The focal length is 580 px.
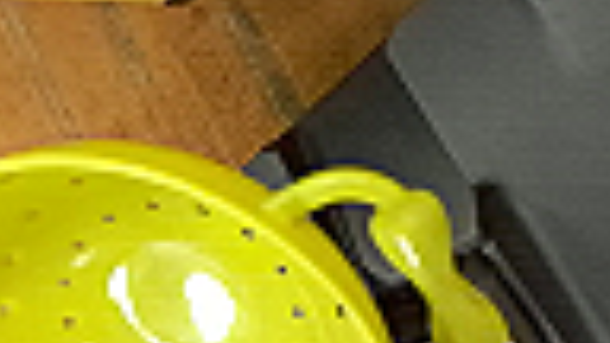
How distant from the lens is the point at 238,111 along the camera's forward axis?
3.514ft

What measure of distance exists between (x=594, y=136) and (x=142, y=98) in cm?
94.4

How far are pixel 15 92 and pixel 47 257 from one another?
1.518m

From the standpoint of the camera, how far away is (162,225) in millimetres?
151

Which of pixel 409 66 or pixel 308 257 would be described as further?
pixel 409 66

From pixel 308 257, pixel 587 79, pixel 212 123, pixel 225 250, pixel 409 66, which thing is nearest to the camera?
pixel 308 257

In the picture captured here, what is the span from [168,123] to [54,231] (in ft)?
3.501

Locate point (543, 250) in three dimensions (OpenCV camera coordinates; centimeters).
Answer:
(20.7, 6.9, 49.7)

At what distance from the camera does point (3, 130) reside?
156.7cm

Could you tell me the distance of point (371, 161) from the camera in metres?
0.647

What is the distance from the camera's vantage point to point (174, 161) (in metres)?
0.126

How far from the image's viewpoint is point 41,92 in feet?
4.662

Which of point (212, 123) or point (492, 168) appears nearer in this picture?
point (492, 168)

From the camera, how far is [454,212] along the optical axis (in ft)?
1.900

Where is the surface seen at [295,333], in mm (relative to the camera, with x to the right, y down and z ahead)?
(-2, 43, 150)

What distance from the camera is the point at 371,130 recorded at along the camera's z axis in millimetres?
649

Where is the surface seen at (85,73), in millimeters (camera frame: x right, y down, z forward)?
(-493, -222, 1303)

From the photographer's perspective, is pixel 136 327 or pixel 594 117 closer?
pixel 136 327

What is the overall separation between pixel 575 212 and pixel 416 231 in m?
0.408

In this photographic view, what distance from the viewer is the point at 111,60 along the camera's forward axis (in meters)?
1.243

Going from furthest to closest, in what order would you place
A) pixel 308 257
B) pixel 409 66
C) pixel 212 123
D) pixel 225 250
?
pixel 212 123 > pixel 409 66 > pixel 225 250 > pixel 308 257

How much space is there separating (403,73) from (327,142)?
0.525 ft

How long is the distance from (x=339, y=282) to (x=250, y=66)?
92.7 centimetres
